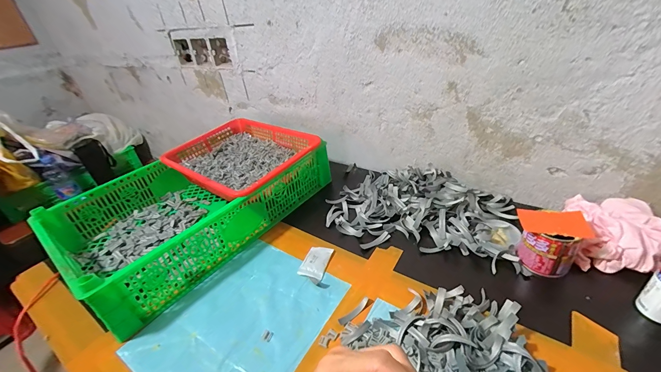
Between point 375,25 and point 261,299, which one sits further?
point 375,25

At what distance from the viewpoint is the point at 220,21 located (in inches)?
29.94

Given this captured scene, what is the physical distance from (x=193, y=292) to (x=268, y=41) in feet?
1.85

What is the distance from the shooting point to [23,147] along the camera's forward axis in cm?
100.8

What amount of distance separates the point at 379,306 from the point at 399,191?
9.83 inches

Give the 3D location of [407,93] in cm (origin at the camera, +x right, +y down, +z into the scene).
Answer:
(14.8, -17.8, 57.8)

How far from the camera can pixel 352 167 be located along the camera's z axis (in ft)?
2.39

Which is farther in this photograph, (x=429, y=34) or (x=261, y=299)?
(x=429, y=34)

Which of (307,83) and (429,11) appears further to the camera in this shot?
(307,83)

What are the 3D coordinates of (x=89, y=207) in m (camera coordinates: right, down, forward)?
(-0.452, 0.041, 0.562)

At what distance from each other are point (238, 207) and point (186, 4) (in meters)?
0.61

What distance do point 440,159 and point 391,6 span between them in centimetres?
29.6

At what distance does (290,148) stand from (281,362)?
1.460 ft

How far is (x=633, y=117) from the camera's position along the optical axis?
41.5cm

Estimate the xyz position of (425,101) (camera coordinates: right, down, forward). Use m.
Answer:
(0.179, -0.160, 0.565)

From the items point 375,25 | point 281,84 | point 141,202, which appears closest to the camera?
point 375,25

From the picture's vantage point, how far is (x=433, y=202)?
53.2 centimetres

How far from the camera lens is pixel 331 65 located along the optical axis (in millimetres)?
640

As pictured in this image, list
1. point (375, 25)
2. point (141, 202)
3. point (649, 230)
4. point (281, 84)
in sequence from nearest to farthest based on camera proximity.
point (649, 230), point (375, 25), point (141, 202), point (281, 84)

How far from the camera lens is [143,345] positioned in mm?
397

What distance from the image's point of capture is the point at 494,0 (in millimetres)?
434

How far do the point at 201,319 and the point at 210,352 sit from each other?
53 millimetres

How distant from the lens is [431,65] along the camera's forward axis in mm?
529
